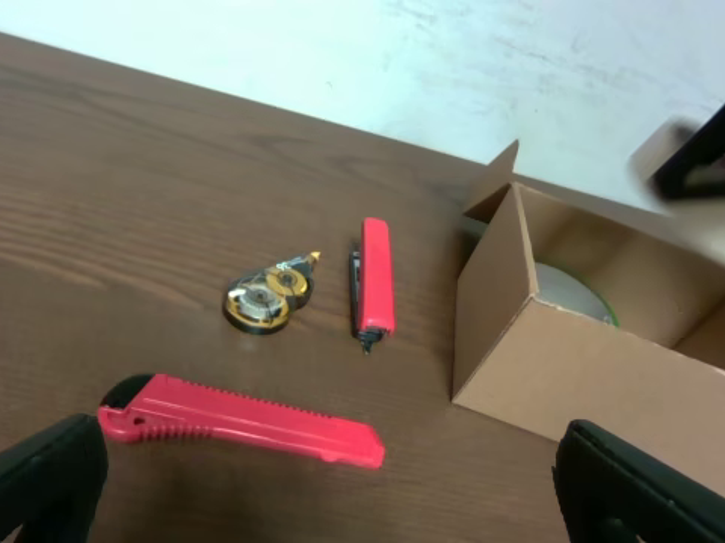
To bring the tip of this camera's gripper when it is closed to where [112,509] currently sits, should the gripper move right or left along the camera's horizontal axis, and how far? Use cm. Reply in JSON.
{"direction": "left", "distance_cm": 10.3}

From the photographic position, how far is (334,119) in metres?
0.598

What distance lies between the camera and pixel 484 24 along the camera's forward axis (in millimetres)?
539

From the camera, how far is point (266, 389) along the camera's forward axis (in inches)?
11.12

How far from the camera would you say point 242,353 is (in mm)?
295

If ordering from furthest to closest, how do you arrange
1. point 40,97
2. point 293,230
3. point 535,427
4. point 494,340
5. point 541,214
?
1. point 40,97
2. point 293,230
3. point 541,214
4. point 535,427
5. point 494,340

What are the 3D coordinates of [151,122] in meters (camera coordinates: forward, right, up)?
(0.467, -0.207, 0.146)

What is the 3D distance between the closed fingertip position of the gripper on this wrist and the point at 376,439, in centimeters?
18.9

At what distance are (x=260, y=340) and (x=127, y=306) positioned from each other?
0.277ft

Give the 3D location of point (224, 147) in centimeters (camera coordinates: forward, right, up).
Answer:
(47.3, -13.6, 12.2)

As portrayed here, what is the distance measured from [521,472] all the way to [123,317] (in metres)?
0.256

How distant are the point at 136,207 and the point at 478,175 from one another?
404 millimetres

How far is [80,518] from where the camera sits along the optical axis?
86 millimetres

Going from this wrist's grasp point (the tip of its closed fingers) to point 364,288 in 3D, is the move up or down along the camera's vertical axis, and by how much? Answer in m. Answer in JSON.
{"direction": "up", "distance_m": 0.022}

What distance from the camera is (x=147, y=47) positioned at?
53.4cm

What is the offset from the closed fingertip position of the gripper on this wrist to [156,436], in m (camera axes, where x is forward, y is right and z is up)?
(0.141, -0.095, -0.048)

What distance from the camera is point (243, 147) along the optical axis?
48.5 centimetres

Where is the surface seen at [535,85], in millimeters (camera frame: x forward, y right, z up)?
(584, 200, 217)

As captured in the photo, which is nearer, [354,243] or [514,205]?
[514,205]

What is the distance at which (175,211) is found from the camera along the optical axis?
1.232 ft

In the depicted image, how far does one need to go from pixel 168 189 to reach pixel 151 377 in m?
0.199

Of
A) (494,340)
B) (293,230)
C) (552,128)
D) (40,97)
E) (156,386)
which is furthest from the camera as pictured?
(552,128)

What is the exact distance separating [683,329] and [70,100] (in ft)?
1.915

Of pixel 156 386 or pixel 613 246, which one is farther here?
pixel 613 246

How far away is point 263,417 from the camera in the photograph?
9.98 inches

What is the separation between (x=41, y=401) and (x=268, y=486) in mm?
121

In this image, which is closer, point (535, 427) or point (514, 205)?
point (535, 427)
